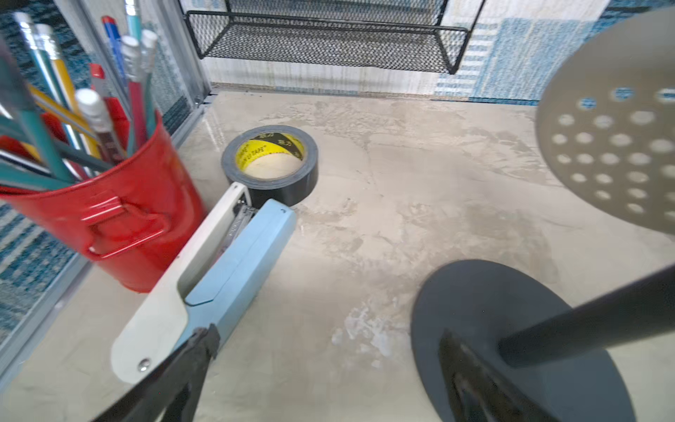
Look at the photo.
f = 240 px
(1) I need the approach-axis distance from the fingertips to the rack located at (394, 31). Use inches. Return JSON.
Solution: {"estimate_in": 10.9}
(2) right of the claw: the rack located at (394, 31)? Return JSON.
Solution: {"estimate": true}
